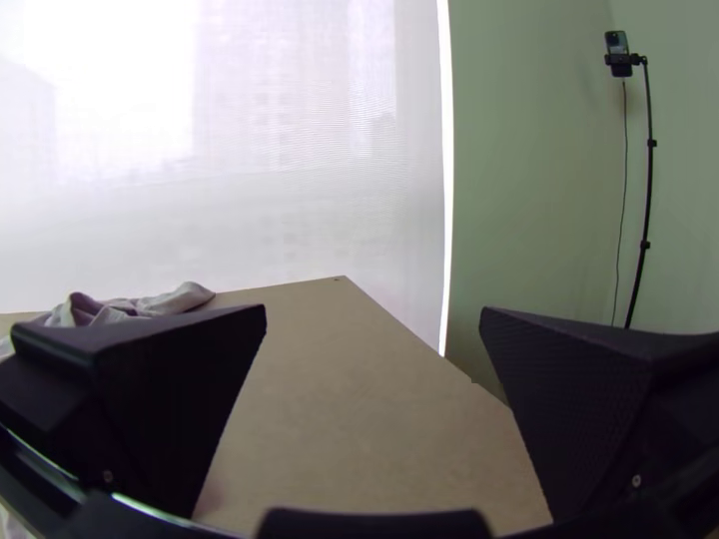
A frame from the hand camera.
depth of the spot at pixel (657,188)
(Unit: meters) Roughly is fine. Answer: 0.71 m.
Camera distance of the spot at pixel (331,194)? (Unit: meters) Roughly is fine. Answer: 0.62 m.
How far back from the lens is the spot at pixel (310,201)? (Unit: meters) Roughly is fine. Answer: 0.60 m.
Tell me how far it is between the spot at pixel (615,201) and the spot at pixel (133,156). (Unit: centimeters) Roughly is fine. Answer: 138 cm.
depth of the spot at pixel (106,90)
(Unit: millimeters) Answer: 400 mm.
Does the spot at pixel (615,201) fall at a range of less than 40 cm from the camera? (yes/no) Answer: No.
